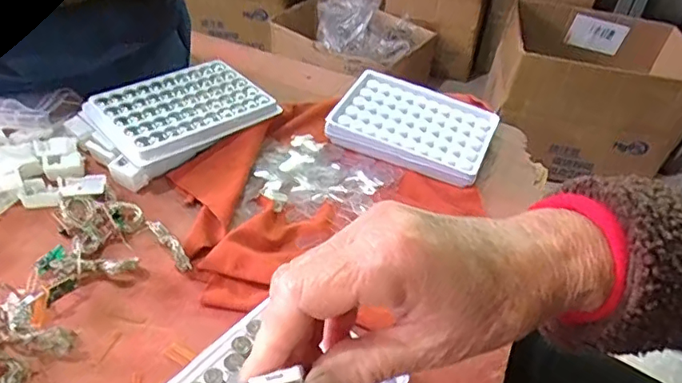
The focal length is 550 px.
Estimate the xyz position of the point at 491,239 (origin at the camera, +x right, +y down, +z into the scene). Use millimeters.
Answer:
(63, 20, 228)

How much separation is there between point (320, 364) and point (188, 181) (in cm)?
23.0

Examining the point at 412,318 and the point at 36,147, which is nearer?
the point at 412,318

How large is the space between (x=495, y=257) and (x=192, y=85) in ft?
1.070

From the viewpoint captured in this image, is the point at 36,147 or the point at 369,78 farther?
the point at 369,78

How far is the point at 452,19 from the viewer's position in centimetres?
153.7

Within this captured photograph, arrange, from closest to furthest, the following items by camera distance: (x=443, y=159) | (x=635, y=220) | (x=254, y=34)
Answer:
1. (x=635, y=220)
2. (x=443, y=159)
3. (x=254, y=34)

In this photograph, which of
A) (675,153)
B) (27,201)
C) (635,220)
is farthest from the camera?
(675,153)

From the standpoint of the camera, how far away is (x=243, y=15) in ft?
5.459

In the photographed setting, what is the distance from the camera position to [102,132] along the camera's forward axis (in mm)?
411

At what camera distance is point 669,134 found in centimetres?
116.5

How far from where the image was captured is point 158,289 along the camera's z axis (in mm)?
335

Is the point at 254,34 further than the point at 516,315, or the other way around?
the point at 254,34

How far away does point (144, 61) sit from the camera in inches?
19.03

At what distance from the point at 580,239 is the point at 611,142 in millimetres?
1074

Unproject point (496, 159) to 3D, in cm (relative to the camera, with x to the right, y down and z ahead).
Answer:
(13.4, -2.8, 47.4)

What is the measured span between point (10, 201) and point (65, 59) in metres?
0.131

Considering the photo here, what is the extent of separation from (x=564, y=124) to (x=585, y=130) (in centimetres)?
4.9

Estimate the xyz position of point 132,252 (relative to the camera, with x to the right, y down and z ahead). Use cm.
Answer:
(-13.5, 3.9, 35.3)

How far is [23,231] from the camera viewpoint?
36.3 centimetres

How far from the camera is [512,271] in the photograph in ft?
0.719

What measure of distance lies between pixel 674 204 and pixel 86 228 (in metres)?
0.336

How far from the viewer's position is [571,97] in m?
1.149
